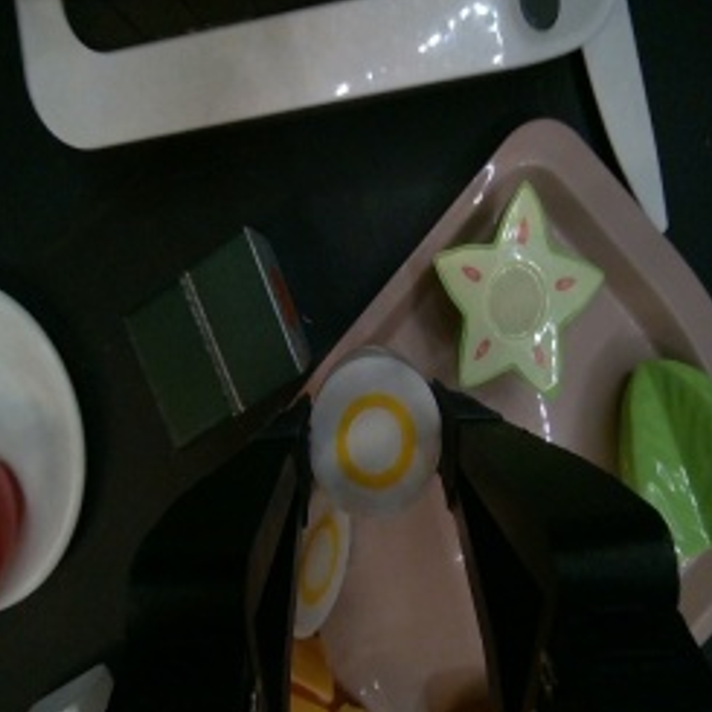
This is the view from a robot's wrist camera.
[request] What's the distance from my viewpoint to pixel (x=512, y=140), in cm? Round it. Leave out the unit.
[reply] 16
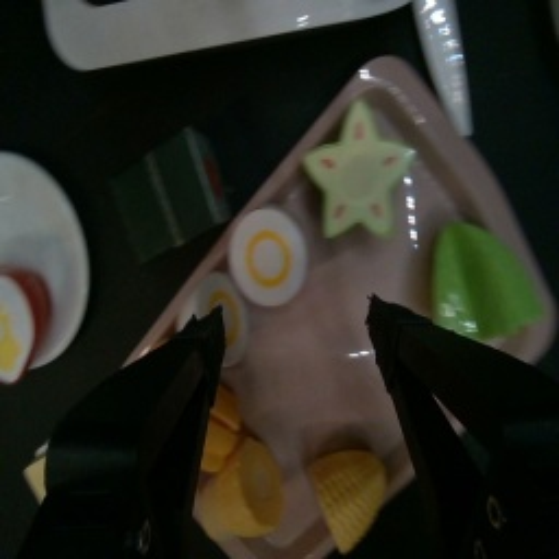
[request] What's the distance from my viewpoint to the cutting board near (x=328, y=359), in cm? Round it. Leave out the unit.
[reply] 20
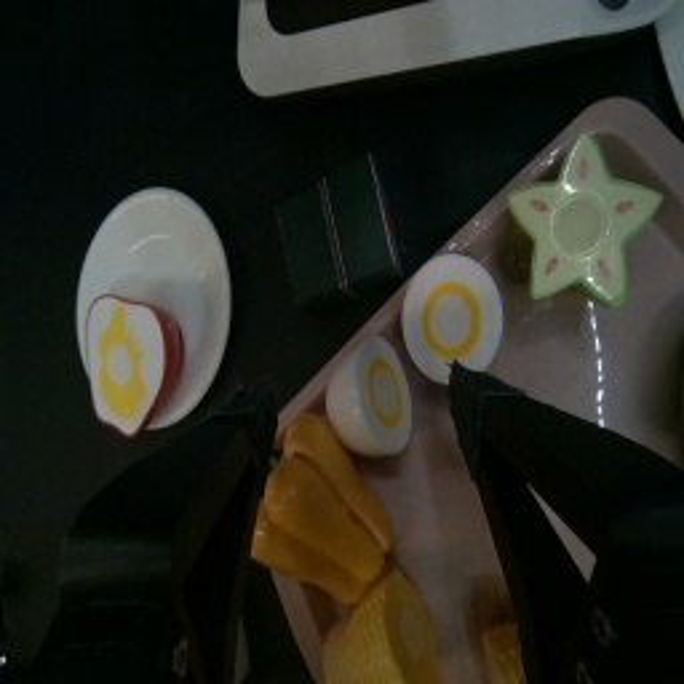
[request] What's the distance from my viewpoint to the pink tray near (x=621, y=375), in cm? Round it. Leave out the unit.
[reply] 17
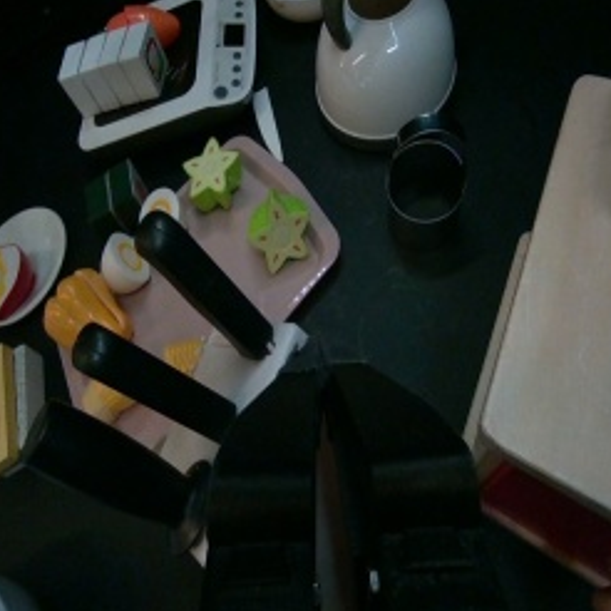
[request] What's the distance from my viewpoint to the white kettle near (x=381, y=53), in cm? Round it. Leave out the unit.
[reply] 29
